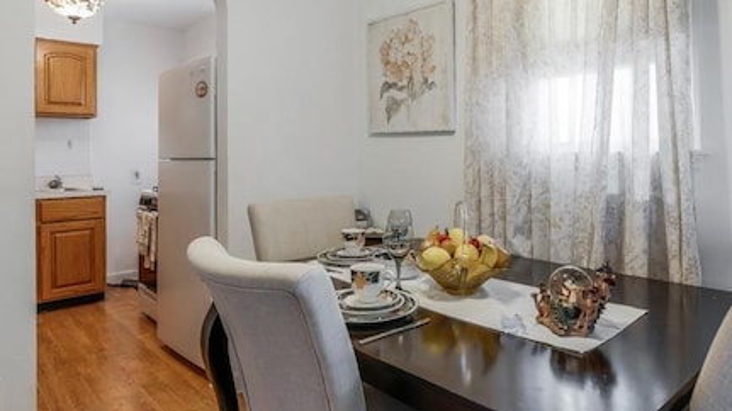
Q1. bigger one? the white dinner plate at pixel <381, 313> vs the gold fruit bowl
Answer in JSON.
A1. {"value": "gold fruit bowl"}

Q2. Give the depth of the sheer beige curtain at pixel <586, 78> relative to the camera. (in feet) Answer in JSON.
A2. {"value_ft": 7.7}

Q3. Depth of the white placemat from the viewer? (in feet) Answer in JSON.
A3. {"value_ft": 5.7}

